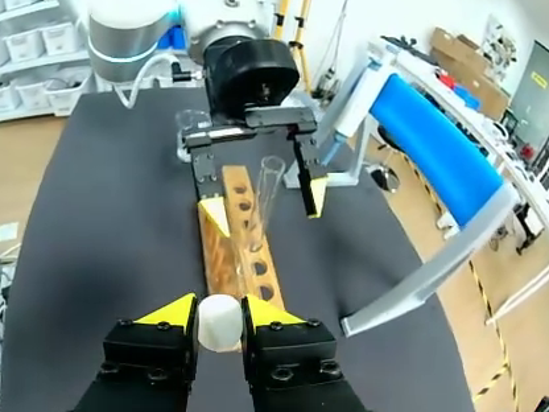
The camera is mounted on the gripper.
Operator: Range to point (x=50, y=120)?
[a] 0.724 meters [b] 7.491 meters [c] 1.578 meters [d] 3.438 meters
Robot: c
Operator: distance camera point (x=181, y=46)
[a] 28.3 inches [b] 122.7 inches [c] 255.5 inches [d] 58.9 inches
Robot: d
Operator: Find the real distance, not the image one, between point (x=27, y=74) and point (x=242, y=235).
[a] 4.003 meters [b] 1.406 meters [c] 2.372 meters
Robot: c
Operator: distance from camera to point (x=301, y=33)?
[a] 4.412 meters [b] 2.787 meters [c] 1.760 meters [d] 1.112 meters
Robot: c
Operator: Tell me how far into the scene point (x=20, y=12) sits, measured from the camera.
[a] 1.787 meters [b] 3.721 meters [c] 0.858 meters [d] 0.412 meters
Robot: c
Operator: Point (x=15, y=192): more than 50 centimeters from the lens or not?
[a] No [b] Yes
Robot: b
